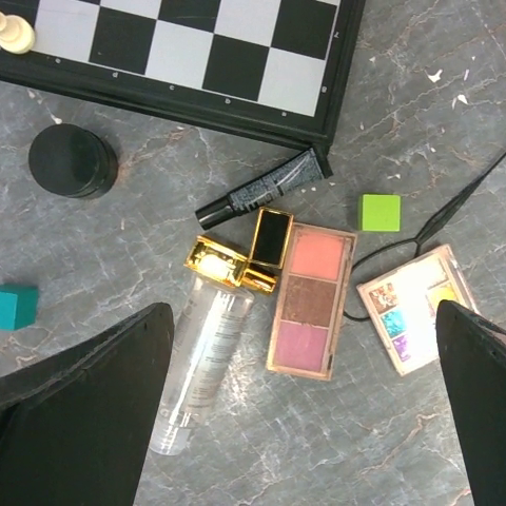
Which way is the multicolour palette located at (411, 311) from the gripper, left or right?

right

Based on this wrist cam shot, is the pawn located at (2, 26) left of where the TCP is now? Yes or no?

yes

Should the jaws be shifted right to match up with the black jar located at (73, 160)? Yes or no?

no

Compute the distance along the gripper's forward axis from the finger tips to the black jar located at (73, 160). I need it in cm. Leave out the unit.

14.7

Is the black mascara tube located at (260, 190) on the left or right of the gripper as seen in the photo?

left

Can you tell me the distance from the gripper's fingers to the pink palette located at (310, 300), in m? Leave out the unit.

0.170

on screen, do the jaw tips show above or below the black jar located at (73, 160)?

below

